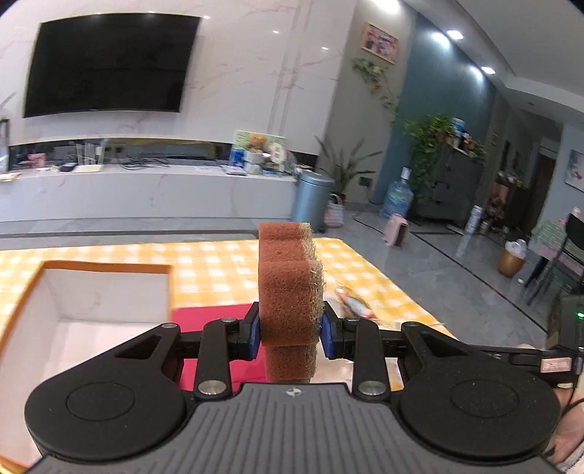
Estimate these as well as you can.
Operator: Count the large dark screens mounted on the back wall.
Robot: Just one
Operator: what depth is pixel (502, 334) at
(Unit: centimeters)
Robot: 121.5 cm
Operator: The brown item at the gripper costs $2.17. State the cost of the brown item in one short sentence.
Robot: The brown item costs $2.17.
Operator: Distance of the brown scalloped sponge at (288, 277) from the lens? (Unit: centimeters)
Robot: 11.9 cm
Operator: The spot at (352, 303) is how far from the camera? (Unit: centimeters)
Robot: 45.5 cm
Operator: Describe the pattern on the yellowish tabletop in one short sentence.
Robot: It has lighter and darker yellowish stripes.
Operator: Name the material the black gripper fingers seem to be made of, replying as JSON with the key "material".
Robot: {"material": "plastic"}
